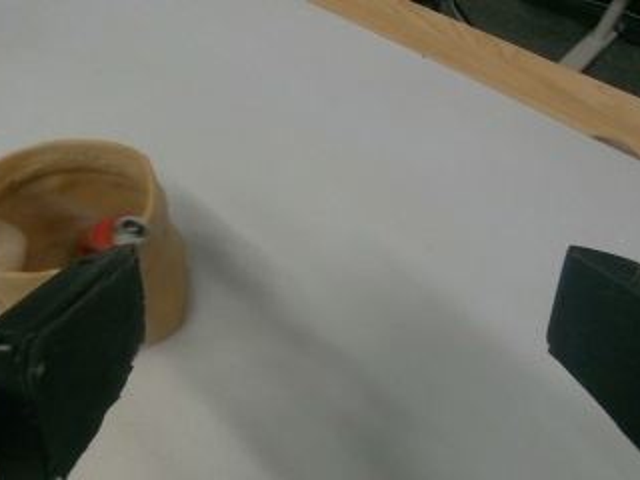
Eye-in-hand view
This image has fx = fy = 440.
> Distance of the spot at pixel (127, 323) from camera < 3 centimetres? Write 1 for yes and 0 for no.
0
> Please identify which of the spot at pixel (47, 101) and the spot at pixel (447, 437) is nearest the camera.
The spot at pixel (447, 437) is closer to the camera.
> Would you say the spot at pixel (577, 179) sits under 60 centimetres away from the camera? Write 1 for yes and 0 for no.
1
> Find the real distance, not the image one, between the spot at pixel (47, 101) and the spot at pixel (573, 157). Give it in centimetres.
Around 36.9 centimetres.
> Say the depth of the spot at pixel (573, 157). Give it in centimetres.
About 29.3 centimetres from the camera.
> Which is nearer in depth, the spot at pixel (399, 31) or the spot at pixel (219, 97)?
The spot at pixel (219, 97), by the look of it.
